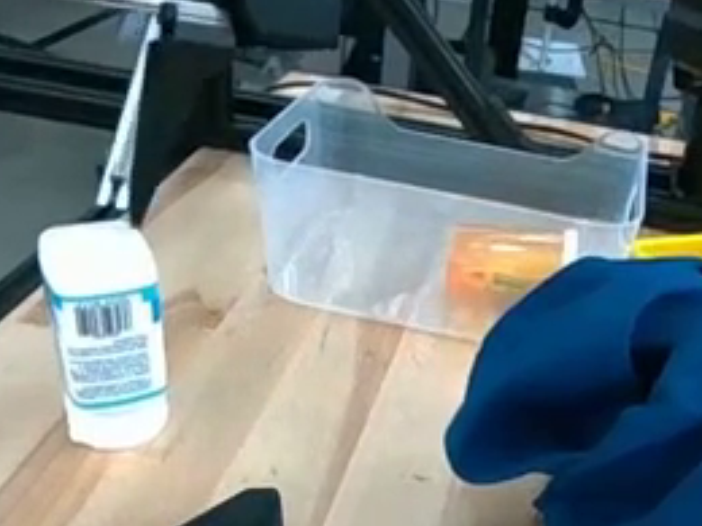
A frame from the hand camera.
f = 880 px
Input: Hit the small white labelled bottle seen at (95, 257) sideways toward the farthest side edge of the frame. Which way is that, left or right?
Output: right
Input: Swinging the camera left or right would put the garment seen at (684, 405) farther from the centre of view. Which is it?
Output: left
